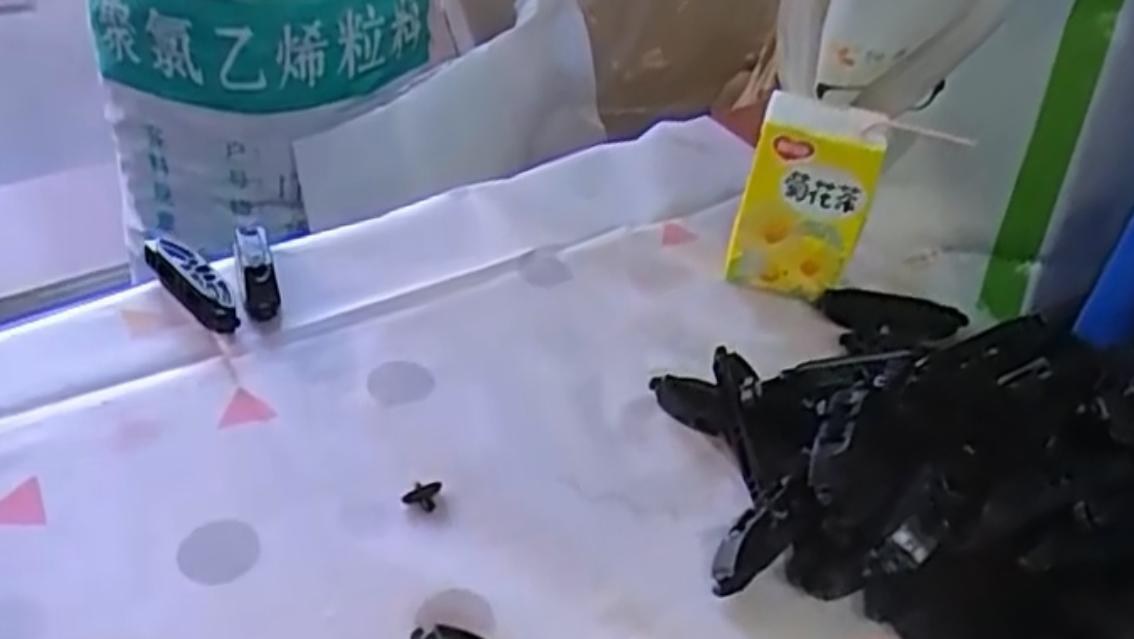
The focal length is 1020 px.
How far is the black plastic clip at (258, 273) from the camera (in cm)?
54.5
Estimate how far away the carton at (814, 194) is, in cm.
57.9
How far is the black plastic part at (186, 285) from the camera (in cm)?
53.3
